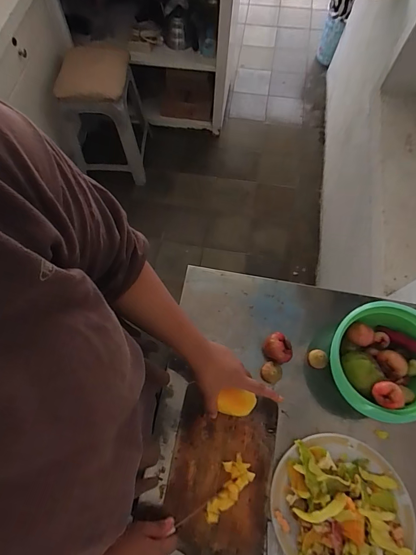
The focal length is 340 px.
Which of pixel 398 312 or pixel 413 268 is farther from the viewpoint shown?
pixel 413 268

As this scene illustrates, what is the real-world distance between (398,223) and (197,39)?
3.751 feet

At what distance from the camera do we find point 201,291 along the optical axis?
721mm

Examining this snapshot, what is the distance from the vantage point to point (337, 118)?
1.741 metres

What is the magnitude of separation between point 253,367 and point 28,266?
55.7 centimetres

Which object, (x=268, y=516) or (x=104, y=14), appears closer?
(x=268, y=516)

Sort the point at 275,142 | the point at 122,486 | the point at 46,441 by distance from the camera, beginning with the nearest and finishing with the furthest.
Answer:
the point at 46,441
the point at 122,486
the point at 275,142

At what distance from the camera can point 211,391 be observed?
547 millimetres

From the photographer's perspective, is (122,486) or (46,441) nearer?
(46,441)

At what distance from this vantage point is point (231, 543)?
0.542 meters

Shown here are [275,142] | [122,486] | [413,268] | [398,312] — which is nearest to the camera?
[122,486]

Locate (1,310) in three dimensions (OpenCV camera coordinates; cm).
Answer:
(-12.0, 1.9, 18.5)

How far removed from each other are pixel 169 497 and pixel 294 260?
1214mm

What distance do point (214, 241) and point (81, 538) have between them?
4.907 feet

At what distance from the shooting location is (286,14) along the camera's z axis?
2227 millimetres

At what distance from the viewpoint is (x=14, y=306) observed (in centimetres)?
19.0

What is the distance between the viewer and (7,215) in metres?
0.211

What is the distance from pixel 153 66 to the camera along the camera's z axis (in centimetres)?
151.1

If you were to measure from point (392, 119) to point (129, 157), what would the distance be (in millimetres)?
1036

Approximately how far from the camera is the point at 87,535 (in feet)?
0.798

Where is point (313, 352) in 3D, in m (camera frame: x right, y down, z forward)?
(0.196, 0.142, 0.662)

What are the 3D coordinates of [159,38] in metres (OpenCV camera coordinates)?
(-0.220, -1.051, 1.469)

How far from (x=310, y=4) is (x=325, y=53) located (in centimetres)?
42.3
